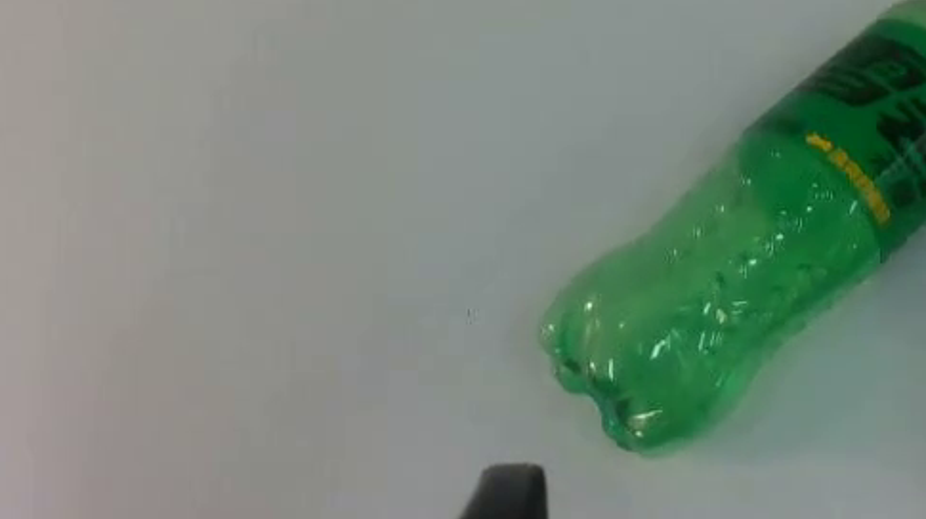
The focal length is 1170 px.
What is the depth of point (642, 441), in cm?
35.2
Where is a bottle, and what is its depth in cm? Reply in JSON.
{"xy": [667, 327], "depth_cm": 34.6}
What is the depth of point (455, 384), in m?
0.391
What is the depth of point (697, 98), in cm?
42.9
